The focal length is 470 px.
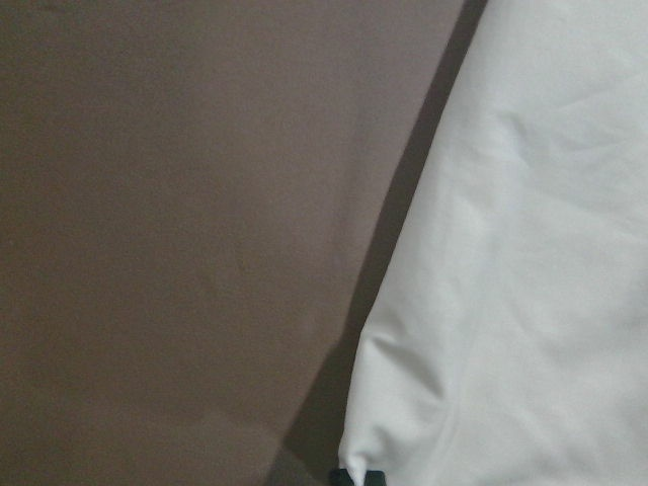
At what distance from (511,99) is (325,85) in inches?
2.77

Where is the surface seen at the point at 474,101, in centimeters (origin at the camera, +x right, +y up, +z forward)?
(5.6, 5.4, 17.5)

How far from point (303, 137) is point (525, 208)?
0.087 metres

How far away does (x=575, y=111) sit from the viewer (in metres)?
0.180

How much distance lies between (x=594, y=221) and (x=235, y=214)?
136 mm

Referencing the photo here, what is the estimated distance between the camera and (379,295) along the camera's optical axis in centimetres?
16.7

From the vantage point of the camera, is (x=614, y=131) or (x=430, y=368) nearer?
(x=430, y=368)

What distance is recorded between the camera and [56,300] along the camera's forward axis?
161 mm

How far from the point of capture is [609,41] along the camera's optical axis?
0.181 metres

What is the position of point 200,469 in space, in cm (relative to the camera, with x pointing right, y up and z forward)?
(-4.4, -7.9, 16.7)

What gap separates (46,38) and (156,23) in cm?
3.7

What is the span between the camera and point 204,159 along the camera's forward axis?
0.544 ft

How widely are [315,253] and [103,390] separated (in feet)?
0.287

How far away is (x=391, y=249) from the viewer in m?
0.174

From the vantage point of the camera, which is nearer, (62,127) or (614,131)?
(62,127)

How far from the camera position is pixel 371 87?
0.172 meters

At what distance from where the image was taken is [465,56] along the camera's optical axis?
17.6 centimetres

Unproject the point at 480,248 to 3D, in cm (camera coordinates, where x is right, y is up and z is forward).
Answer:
(5.7, -0.1, 17.2)

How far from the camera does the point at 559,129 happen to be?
0.179 m

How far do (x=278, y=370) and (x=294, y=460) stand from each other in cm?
3.3
